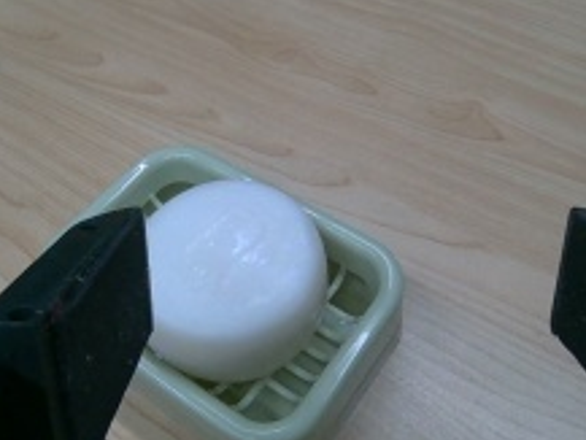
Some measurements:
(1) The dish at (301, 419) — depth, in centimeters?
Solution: Approximately 17.4 centimeters.
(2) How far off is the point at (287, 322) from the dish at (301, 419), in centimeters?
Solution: My estimate is 2.9 centimeters.
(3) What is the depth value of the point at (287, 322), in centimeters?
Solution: 17.8 centimeters from the camera.
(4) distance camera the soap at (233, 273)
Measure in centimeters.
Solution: I'd estimate 18.2 centimeters.
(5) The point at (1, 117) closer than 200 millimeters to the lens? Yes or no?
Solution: No
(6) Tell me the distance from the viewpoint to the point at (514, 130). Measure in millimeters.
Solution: Roughly 280 millimeters.
